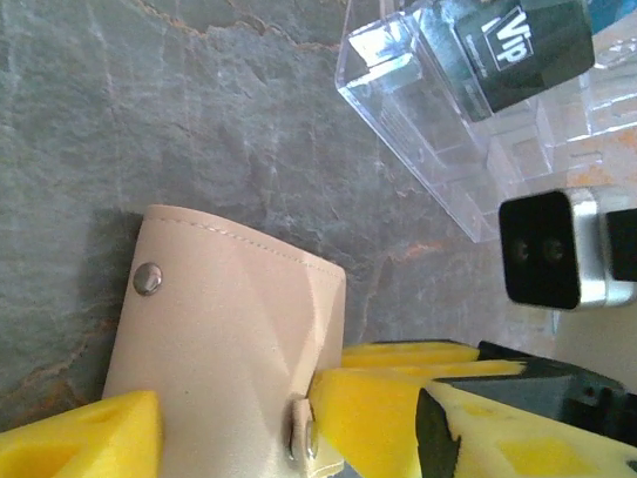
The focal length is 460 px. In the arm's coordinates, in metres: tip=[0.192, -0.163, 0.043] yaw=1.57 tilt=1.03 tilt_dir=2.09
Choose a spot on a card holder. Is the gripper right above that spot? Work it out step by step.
Card holder: at (224, 344)
Where the gripper would land: (237, 397)
Error right in the image ≈ -0.003 m
Error up in the image ≈ 0.013 m
Image right, in the arm's axes = (cos(yaw), sin(yaw)) = (cos(1.57), sin(1.57)) = (0.001, 1.000)
Image up, in the arm's axes = (-sin(yaw), cos(yaw)) = (-1.000, 0.001)
Move = error right · image right + error up · image up = -0.003 · (0.001, 1.000) + 0.013 · (-1.000, 0.001) = (-0.013, -0.003) m
Target = tip + move = (0.192, -0.163) + (-0.013, -0.003) = (0.179, -0.166) m
Distance to move = √((-0.013)² + (-0.003)²) = 0.013 m
Lined up (within 0.02 m)? 0.013 < 0.02, so yes
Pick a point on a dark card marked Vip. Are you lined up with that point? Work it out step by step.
Dark card marked Vip: at (524, 40)
Where the gripper would land: (237, 397)
Error right in the image ≈ 0.140 m
Error up in the image ≈ 0.117 m
Image right, in the arm's axes = (cos(yaw), sin(yaw)) = (cos(1.57), sin(1.57)) = (0.001, 1.000)
Image up, in the arm's axes = (-sin(yaw), cos(yaw)) = (-1.000, 0.001)
Move = error right · image right + error up · image up = 0.140 · (0.001, 1.000) + 0.117 · (-1.000, 0.001) = (-0.117, 0.140) m
Target = tip + move = (0.192, -0.163) + (-0.117, 0.140) = (0.075, -0.023) m
Distance to move = √((-0.117)² + 0.140²) = 0.182 m
Lined up (within 0.02 m)? 0.182 ≥ 0.02, so no
